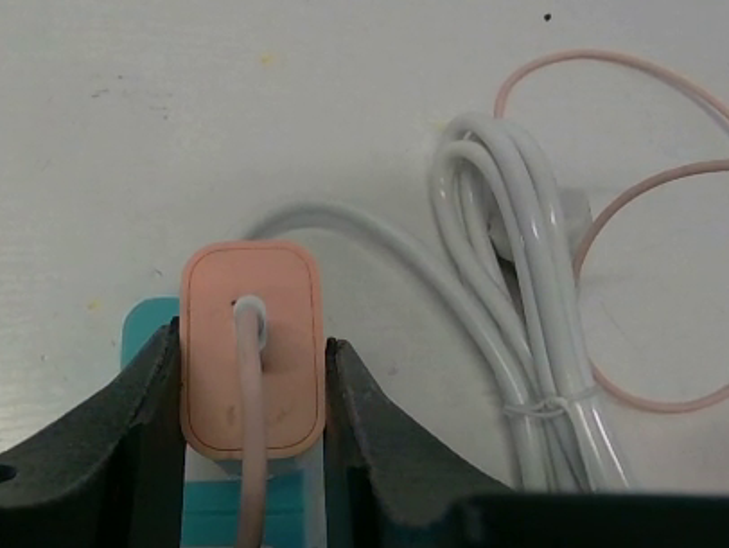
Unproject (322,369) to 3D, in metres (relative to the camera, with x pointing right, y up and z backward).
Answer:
(-0.008, -0.018, -0.133)

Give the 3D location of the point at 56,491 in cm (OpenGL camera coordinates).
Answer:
(-2.9, -2.1, -6.4)

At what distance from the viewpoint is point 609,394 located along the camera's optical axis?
0.258 metres

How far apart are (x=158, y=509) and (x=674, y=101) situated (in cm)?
29.5

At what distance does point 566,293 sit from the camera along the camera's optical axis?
0.215 m

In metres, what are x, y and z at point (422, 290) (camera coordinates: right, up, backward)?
(0.020, -0.006, -0.245)

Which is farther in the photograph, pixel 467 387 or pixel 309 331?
pixel 467 387

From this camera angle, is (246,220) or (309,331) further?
(246,220)

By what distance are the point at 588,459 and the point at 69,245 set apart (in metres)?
0.165

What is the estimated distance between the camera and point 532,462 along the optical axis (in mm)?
223

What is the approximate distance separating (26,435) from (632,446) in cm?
19.9

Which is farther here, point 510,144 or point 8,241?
point 510,144

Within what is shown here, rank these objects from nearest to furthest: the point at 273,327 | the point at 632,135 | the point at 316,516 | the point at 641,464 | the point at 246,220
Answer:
the point at 273,327, the point at 316,516, the point at 246,220, the point at 641,464, the point at 632,135

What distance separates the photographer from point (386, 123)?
0.860 ft

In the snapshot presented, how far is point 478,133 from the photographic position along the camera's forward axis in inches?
9.18

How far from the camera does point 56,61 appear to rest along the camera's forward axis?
0.744ft

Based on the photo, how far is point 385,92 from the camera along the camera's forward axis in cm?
26.6

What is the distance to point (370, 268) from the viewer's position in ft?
0.792

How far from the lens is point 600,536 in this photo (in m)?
0.033

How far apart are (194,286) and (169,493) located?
0.158 feet

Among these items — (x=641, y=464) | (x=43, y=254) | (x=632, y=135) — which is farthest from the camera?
(x=632, y=135)

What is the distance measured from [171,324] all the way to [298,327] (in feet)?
0.089
